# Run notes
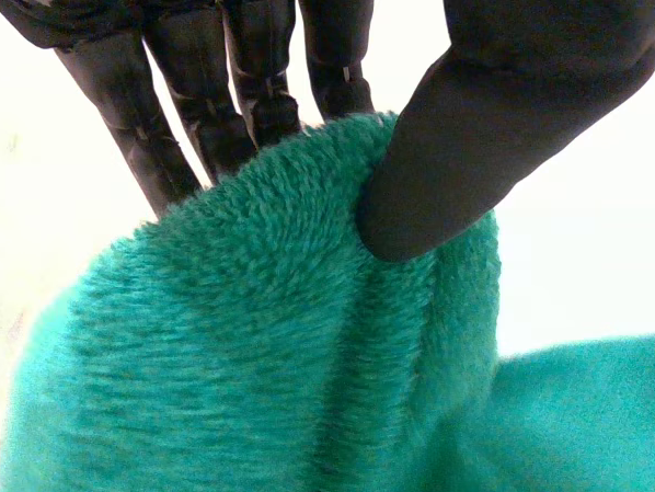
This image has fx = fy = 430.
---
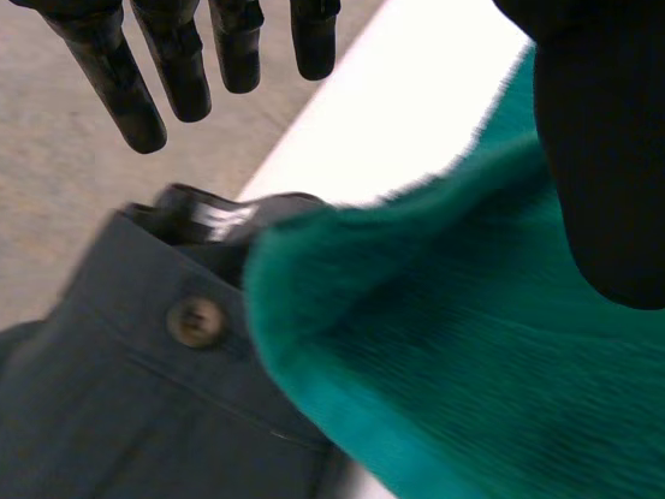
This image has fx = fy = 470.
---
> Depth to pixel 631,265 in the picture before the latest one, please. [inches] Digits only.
11.1
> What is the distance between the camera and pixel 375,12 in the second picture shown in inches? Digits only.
26.3
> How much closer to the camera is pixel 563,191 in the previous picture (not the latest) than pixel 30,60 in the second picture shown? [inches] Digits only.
4.6
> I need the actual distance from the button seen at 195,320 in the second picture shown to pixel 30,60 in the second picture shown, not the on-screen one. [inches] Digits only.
20.0
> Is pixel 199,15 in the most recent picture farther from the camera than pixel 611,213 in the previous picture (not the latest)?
yes
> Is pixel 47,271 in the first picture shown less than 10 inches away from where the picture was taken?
no
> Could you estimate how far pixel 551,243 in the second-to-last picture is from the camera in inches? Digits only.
13.9
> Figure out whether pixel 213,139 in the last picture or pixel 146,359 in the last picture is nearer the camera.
pixel 146,359 in the last picture
